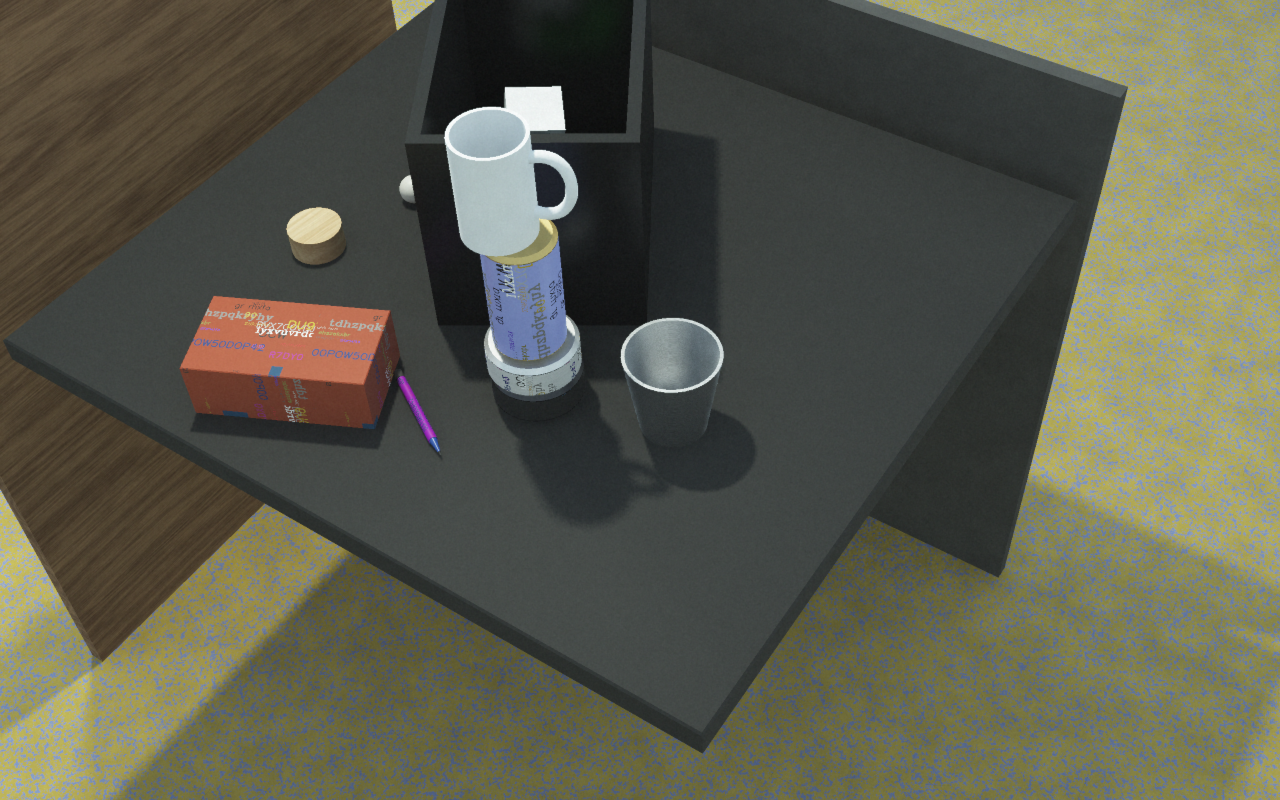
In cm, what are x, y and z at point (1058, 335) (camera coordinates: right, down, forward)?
(47.3, -7.3, 171.2)

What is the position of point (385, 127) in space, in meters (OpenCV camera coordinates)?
(-0.278, -0.298, 1.656)

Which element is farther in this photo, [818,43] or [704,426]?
[818,43]

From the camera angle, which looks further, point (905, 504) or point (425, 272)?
point (905, 504)

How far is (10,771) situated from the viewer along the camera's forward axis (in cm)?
191.3

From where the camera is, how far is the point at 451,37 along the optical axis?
1.45m

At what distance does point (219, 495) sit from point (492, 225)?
1.03 meters

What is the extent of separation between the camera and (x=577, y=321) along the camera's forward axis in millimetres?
1441

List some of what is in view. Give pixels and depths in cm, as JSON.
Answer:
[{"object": "pen", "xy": [416, 409], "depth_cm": 136.9}, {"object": "mug", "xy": [500, 181], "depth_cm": 117.4}]

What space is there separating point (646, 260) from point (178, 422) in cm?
45.5

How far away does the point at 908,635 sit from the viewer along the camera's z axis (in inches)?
79.02

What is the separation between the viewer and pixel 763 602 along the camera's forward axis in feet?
4.03

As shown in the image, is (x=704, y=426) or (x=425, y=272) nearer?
(x=704, y=426)

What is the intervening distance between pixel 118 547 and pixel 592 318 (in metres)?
0.85

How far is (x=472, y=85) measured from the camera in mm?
1584

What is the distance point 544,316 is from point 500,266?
0.07m

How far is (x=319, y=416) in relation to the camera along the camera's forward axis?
4.469 ft

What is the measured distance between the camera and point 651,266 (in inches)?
58.91
